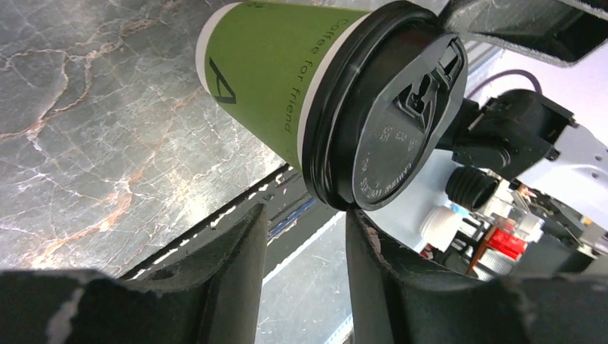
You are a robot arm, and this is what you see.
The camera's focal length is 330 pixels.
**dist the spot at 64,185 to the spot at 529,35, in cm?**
22.9 centimetres

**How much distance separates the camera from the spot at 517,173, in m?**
0.329 metres

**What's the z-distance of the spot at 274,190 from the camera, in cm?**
28.8 centimetres

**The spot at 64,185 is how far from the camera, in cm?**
16.2 centimetres

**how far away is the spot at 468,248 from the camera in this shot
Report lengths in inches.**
133.6 inches

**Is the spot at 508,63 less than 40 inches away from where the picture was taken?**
yes

